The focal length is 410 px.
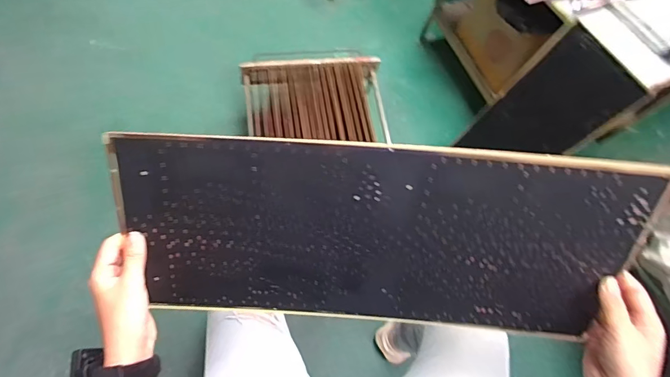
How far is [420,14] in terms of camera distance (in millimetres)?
1539

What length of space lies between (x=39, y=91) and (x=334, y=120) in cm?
102.6

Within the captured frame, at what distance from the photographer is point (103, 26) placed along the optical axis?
1439 millimetres

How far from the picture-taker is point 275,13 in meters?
1.52

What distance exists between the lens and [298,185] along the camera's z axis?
16.20 inches

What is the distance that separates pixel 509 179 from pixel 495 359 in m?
0.36

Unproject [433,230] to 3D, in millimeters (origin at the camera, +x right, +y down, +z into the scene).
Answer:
(101, 44, 450)

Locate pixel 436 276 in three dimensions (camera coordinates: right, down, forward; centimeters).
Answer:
(11.0, 9.9, 47.9)

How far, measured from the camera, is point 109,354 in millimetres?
371

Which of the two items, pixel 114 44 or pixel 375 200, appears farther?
pixel 114 44

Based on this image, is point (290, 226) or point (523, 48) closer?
point (290, 226)

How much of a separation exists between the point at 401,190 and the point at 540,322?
0.25m

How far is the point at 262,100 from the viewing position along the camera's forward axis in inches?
42.67

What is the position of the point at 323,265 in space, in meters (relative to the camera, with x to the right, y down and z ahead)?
(-0.016, 0.086, 0.465)

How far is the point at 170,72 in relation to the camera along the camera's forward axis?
141.2cm

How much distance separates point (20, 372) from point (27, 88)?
0.92 meters

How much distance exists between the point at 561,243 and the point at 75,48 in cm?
160.0

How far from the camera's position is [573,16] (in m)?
0.93

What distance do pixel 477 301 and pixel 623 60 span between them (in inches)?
29.17

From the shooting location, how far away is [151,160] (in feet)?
1.23

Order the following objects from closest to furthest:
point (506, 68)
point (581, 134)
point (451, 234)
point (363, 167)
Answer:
1. point (363, 167)
2. point (451, 234)
3. point (581, 134)
4. point (506, 68)

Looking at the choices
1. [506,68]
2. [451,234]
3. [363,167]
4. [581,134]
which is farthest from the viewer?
[506,68]

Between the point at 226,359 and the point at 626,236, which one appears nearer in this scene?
the point at 626,236
